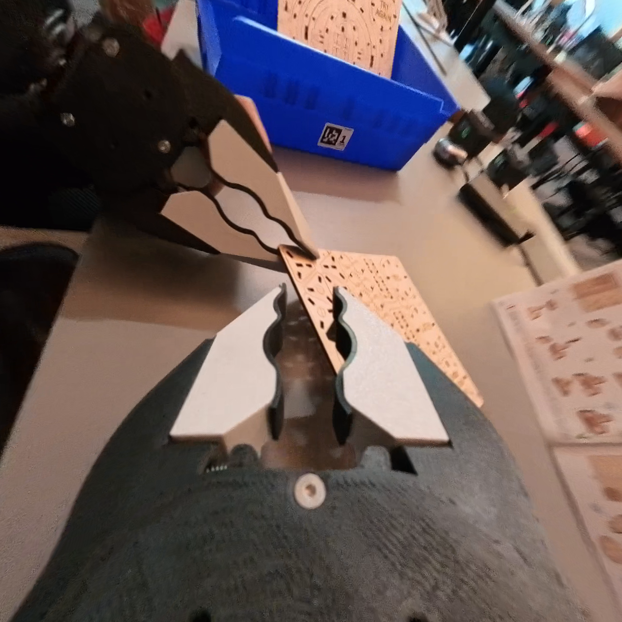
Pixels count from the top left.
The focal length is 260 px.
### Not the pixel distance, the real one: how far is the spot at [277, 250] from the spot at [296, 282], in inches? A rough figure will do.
1 in

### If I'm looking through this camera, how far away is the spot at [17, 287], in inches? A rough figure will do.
9 in

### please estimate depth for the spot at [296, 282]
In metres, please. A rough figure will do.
0.18 m

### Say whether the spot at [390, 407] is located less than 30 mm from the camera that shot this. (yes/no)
no

